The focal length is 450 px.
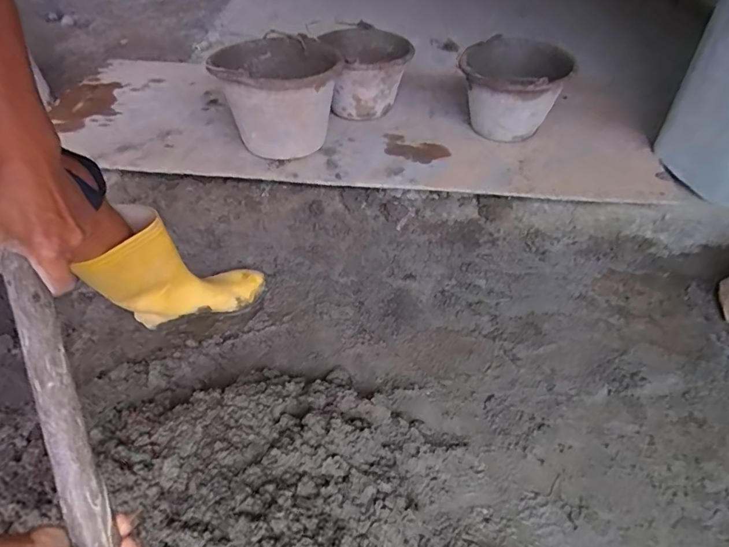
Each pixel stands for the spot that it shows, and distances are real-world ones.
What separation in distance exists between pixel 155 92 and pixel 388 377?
941mm

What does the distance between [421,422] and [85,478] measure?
60.1 centimetres

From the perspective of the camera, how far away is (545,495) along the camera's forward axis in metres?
0.79

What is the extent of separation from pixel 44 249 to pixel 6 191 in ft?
0.18

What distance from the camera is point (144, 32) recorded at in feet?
4.79

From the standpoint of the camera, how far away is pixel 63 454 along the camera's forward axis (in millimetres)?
371

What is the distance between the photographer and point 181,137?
3.444ft

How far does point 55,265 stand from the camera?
39.6 centimetres

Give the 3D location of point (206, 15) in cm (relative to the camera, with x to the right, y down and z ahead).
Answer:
(-53.3, -86.9, 152.3)

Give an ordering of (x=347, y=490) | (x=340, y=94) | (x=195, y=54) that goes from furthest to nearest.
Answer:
(x=195, y=54), (x=340, y=94), (x=347, y=490)

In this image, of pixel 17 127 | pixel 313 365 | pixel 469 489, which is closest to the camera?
pixel 17 127

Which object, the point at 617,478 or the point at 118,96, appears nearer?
the point at 617,478

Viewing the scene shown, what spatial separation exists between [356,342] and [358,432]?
0.742 feet

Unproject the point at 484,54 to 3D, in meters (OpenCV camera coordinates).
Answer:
(0.271, -0.495, 1.018)

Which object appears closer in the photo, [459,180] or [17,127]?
[17,127]

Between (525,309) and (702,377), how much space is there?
356 mm

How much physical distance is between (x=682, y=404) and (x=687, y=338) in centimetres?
16.3

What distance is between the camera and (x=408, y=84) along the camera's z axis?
3.743 ft

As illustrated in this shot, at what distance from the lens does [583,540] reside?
2.435 ft

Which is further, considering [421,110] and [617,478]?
[421,110]

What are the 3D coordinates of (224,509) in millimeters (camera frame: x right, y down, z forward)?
(-204, 343, 656)

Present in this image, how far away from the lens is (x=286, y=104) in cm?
85.8

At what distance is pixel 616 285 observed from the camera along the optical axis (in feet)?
3.44
